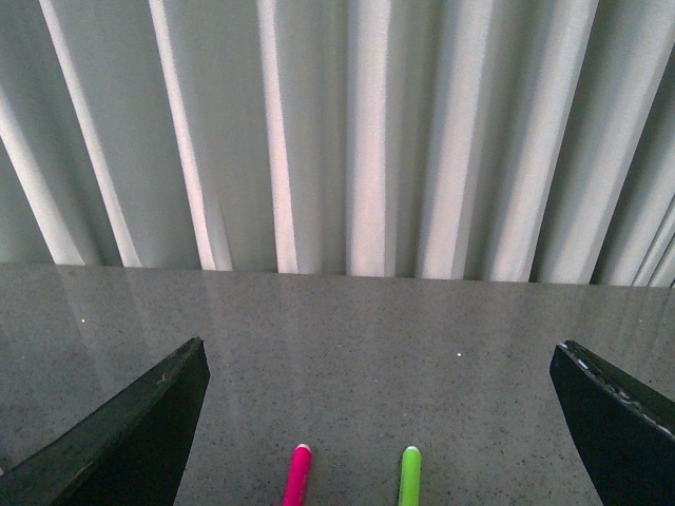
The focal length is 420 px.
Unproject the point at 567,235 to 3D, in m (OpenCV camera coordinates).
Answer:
(0.332, -0.033, 0.603)

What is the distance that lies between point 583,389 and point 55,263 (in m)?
0.817

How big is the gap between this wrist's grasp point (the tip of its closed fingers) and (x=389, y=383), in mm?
382

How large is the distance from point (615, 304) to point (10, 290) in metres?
0.891

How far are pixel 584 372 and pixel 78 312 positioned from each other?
647 mm

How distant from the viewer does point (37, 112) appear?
0.582 meters

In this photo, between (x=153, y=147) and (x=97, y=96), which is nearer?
(x=97, y=96)

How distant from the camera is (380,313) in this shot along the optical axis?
0.575 meters

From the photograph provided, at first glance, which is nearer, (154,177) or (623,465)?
(623,465)

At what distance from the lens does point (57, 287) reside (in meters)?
0.635

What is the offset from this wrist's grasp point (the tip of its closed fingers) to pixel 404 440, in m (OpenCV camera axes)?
(0.055, 0.149, 0.294)

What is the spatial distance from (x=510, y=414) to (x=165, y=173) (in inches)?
22.28

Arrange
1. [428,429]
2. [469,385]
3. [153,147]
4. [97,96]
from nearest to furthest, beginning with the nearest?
[428,429] < [469,385] < [97,96] < [153,147]

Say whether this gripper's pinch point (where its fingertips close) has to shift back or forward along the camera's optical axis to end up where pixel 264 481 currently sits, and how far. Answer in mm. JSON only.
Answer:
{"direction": "forward", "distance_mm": 259}

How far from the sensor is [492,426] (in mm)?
408

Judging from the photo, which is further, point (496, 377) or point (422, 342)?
point (422, 342)

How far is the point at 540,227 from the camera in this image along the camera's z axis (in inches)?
24.78

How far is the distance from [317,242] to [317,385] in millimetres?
261

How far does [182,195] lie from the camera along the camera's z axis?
2.193 feet

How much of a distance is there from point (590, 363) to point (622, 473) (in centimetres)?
2.0

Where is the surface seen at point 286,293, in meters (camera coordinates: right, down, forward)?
(-0.076, 0.052, 0.620)

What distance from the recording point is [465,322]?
0.557 m

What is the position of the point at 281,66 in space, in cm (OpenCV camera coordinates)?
(-6.8, -22.8, 49.7)

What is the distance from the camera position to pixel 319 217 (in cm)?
64.3

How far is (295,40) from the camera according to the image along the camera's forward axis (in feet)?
1.637

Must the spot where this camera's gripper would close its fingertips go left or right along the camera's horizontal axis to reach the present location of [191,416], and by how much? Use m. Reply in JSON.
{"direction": "left", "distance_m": 0.040}

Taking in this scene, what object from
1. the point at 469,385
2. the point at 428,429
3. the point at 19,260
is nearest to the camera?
the point at 428,429
